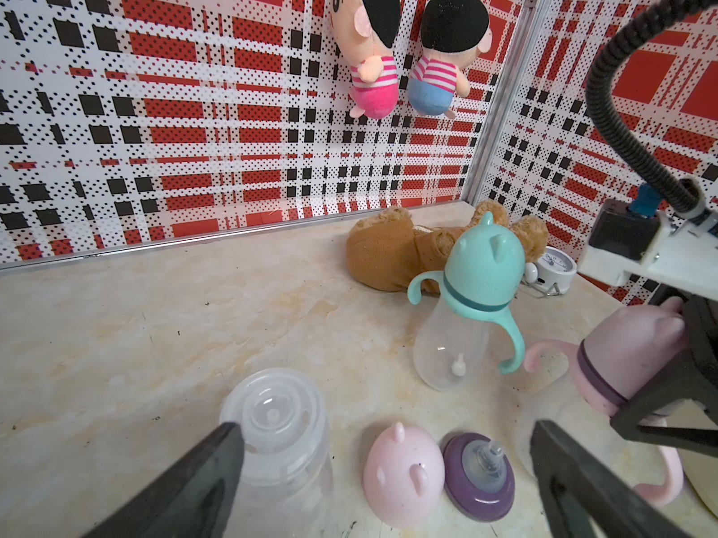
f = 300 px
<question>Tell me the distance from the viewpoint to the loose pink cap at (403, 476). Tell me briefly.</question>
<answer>22.6 cm or so.</answer>
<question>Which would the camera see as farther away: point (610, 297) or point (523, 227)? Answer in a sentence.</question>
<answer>It's point (610, 297).</answer>
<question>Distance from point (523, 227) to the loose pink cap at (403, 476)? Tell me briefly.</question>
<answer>Estimated: 36.5 cm.</answer>
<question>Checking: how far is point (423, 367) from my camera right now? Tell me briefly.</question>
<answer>Maybe 33.6 cm.</answer>
